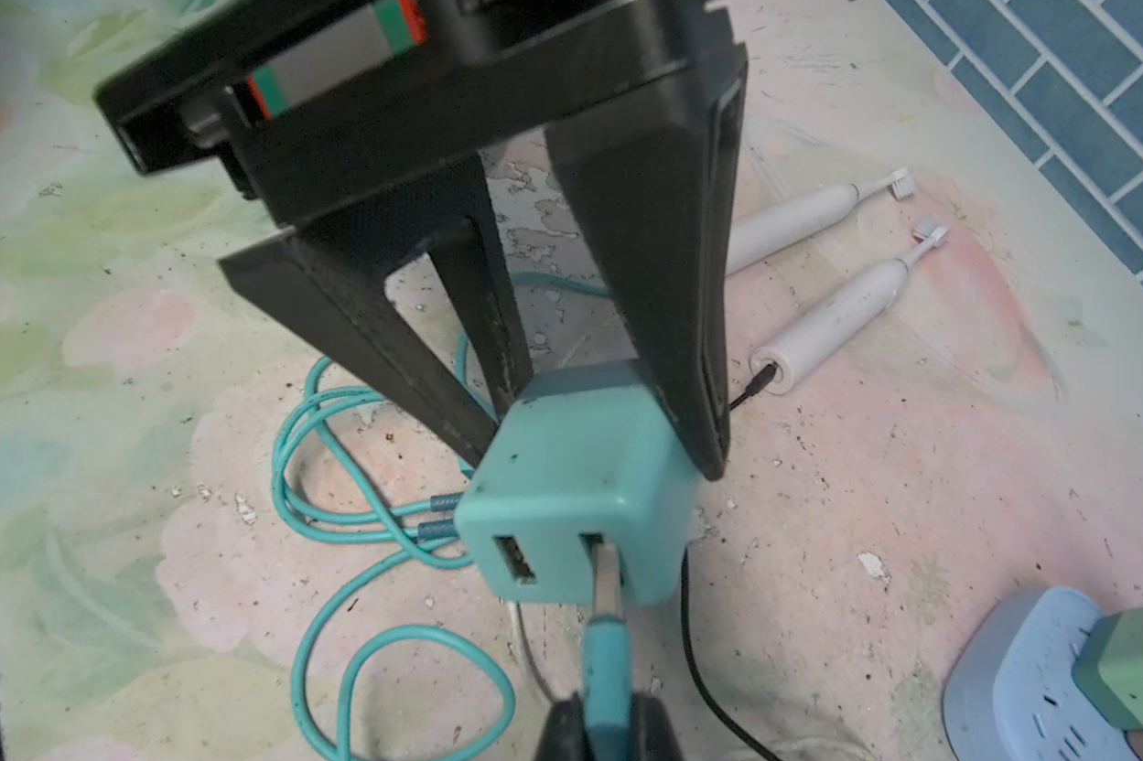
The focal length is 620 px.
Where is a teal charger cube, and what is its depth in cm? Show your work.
Position in the image: (587, 474)
Edge pixels: (577, 367), (577, 604)
Apparent size = 604 - 367 = 237 px
Real size ≈ 4.7 cm
Distance = focal length × real size / apparent size = 620 × 4.7 / 237 = 12.3 cm
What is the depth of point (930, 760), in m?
0.25
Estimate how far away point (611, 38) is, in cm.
7.4
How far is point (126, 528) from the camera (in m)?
0.20
